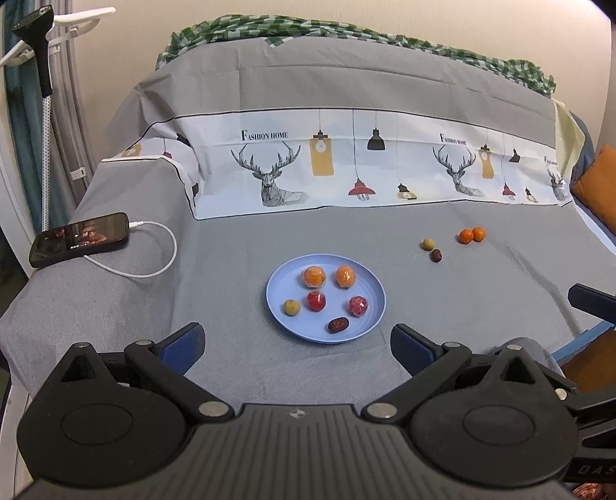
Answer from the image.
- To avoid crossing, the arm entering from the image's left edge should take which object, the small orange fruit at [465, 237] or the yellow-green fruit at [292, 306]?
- The yellow-green fruit
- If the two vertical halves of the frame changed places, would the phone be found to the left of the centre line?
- No
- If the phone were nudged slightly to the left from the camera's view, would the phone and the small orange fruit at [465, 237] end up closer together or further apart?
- Further apart
